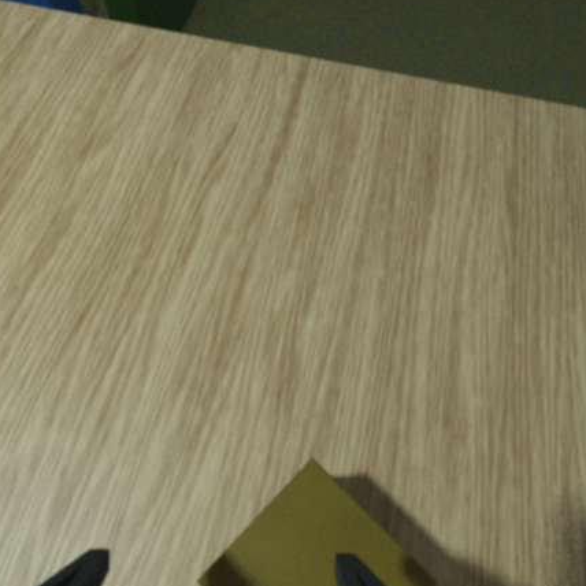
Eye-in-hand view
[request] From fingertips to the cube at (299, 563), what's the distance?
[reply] 2.0 inches
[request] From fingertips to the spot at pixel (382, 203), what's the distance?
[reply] 9.3 inches
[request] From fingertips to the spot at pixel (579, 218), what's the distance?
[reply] 11.6 inches
